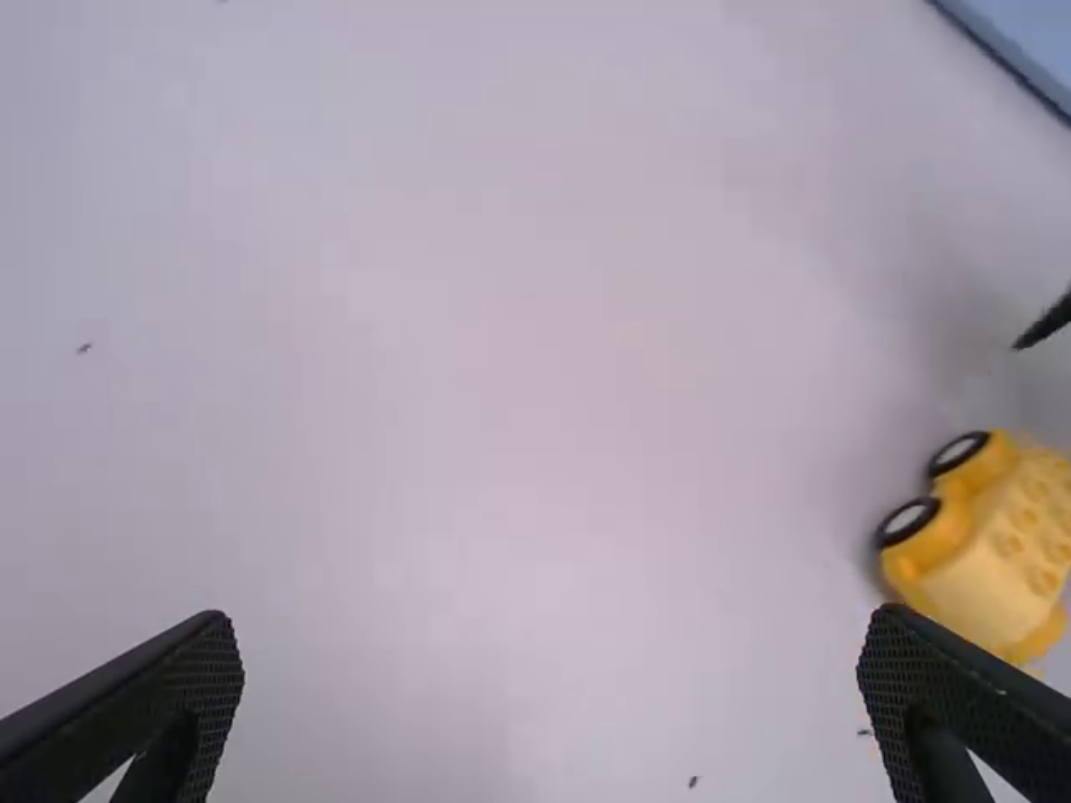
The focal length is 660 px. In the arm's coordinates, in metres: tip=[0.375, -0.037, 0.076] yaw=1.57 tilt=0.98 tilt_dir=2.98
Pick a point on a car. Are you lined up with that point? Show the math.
Car: pixel (996, 542)
Where the gripper would land if it went straight down: (463, 707)
Error right in the image ≈ 0.177 m
Error up in the image ≈ 0.052 m
Image right, in the arm's axes = (cos(yaw), sin(yaw)) = (cos(1.57), sin(1.57)) = (0.001, 1.000)
Image up, in the arm's axes = (-sin(yaw), cos(yaw)) = (-1.000, 0.001)
Move = error right · image right + error up · image up = 0.177 · (0.001, 1.000) + 0.052 · (-1.000, 0.001) = (-0.052, 0.177) m
Target = tip + move = (0.375, -0.037) + (-0.052, 0.177) = (0.323, 0.140) m
Distance to move = √((-0.052)² + 0.177²) = 0.184 m
Lined up (within 0.02 m)? 0.184 ≥ 0.02, so no
